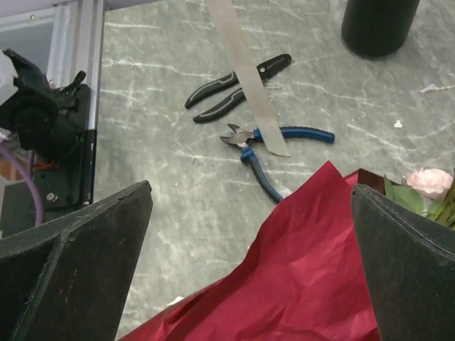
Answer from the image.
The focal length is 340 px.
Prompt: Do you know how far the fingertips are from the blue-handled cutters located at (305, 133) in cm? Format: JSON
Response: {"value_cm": 32.8}

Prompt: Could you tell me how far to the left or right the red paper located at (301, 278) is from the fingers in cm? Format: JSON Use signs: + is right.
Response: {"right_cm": 4.2}

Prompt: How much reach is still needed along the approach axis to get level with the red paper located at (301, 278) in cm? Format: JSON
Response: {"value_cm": 3.2}

